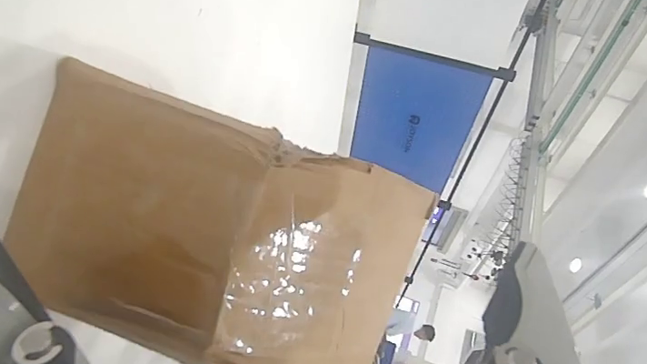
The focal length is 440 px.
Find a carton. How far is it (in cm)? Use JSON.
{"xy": [150, 210], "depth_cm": 12.5}
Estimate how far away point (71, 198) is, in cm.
13.1
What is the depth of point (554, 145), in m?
5.448
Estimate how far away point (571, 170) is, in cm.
574.5
